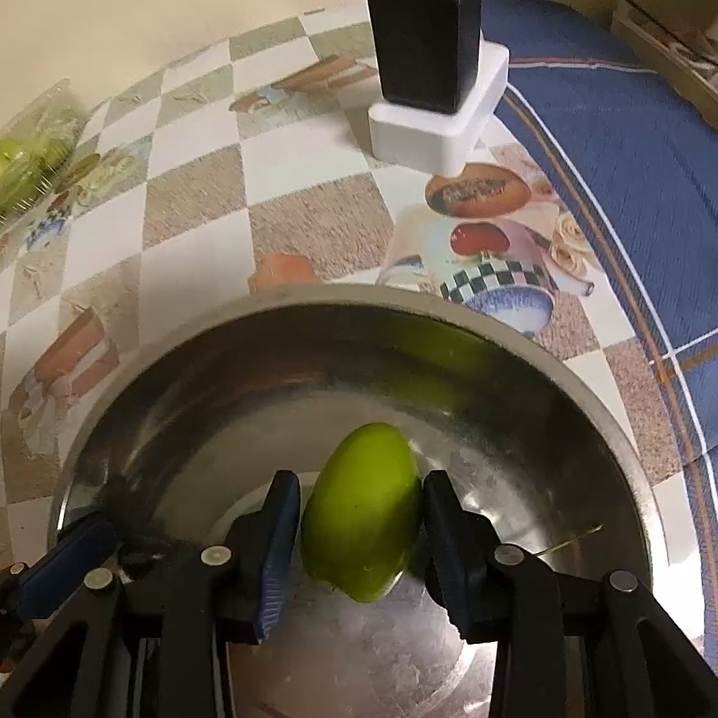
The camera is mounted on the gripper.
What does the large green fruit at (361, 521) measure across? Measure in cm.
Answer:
The large green fruit at (361, 521): about 3.4 centimeters.
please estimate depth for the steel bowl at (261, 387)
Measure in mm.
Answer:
Approximately 152 millimeters.
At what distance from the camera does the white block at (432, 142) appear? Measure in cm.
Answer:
I'd say 15.9 centimeters.
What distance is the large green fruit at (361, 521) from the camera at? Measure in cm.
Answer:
Somewhere near 10.8 centimeters.
